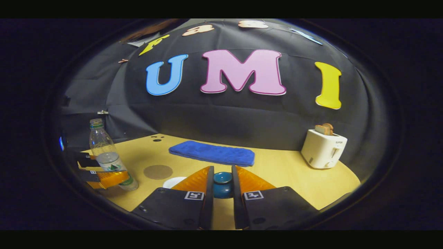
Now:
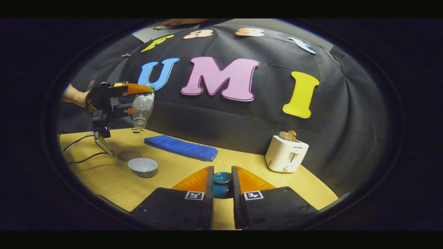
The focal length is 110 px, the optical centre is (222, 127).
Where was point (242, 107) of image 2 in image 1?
[274, 102]
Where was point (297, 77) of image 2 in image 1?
[321, 67]
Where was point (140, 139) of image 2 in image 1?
[164, 148]
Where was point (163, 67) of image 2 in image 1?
[172, 66]
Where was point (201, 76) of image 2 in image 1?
[221, 71]
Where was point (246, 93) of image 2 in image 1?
[277, 86]
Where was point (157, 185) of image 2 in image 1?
hidden
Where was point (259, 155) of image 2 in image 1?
[295, 152]
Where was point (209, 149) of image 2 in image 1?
[244, 152]
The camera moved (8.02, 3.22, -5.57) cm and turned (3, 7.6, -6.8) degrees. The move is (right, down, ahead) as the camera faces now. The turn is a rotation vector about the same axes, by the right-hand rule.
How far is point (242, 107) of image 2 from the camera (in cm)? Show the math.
Same point in image 1: (274, 102)
Lens distortion: too large to triangulate
Depth by eye ≈ 50.1 cm
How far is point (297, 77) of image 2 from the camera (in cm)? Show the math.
Same point in image 1: (321, 67)
Lens distortion: too large to triangulate
Depth by eye ≈ 41.9 cm
